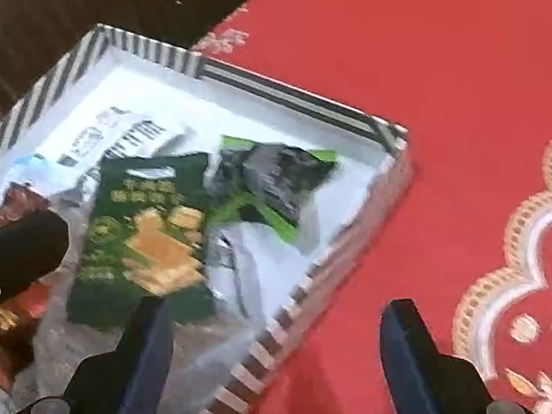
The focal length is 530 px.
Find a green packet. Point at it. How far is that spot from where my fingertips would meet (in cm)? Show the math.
Where the fingertips would meet: pixel (277, 334), depth ≈ 12.9 cm
Green packet: pixel (149, 224), depth ≈ 20.4 cm
Ahead = object depth - fingertip depth = 20.4 - 12.9 = 7.5 cm
Right of the fingertips ≈ -5.0 cm
Down from the fingertips ≈ -2.2 cm
Total distance = sqrt(ahead^2 + right^2 + down^2) = sqrt(7.5^2 + (-5.0)^2 + (-2.2)^2) = 9.3 cm
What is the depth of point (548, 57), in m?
0.270
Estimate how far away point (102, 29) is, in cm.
32.9
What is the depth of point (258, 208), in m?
0.234
